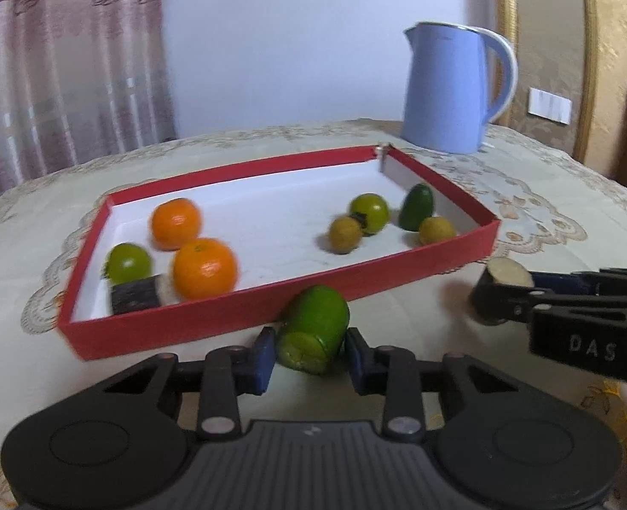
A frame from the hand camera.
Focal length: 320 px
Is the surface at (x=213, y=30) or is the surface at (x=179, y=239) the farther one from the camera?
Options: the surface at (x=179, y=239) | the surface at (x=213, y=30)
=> the surface at (x=213, y=30)
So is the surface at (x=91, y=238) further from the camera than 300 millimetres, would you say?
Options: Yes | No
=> No
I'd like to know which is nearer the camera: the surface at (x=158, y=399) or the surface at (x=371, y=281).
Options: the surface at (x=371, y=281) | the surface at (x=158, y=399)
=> the surface at (x=158, y=399)
